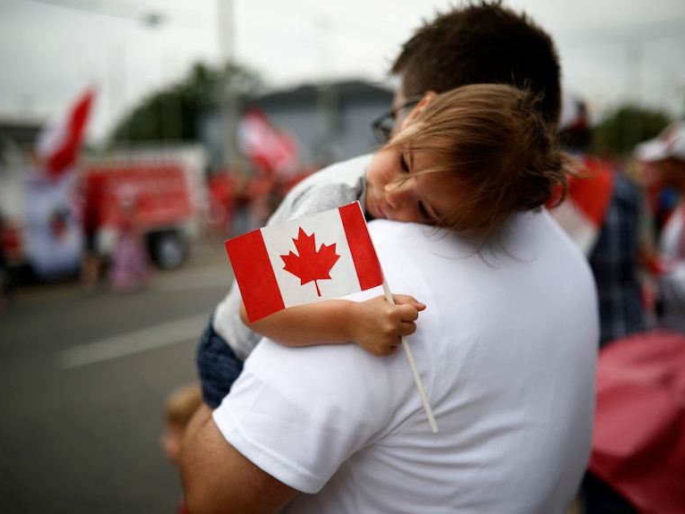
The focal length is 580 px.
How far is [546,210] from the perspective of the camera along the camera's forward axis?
4.29ft

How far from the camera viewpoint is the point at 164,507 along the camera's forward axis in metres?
3.30

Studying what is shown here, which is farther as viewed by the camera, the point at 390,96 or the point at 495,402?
the point at 390,96

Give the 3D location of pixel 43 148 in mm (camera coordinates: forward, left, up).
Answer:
(9539, 4816, 1741)

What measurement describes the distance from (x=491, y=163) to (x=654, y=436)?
1.12m

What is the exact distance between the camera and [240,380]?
94 cm

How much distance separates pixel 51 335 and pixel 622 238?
6.39m

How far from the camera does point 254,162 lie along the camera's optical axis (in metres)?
15.0

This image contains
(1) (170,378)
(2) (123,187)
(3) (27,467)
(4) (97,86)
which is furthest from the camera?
(2) (123,187)

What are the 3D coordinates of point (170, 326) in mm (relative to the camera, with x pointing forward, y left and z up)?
(7251, 2121, -858)

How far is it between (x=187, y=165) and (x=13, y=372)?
8102mm

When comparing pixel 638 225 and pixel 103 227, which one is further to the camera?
pixel 103 227

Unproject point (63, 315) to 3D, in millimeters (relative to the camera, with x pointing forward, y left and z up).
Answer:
(7997, 3763, -785)

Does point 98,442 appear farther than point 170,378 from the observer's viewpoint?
No

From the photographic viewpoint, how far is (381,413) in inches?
34.5

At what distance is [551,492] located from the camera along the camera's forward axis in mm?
1047

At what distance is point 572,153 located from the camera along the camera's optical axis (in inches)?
102

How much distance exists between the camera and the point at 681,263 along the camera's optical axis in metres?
2.77

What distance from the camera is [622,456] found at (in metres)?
1.57

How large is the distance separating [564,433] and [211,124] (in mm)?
52030

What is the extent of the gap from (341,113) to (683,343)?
142 feet

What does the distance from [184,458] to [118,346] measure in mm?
5798

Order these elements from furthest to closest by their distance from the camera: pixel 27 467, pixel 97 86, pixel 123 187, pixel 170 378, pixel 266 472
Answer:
pixel 123 187, pixel 97 86, pixel 170 378, pixel 27 467, pixel 266 472
